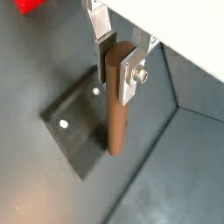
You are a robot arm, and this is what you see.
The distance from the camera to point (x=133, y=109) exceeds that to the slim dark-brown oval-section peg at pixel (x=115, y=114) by 6.5 inches.
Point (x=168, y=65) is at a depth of 15.2 inches.
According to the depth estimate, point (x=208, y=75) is 14.8 inches from the camera.
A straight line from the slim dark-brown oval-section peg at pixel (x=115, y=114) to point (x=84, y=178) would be 4.5 inches long.
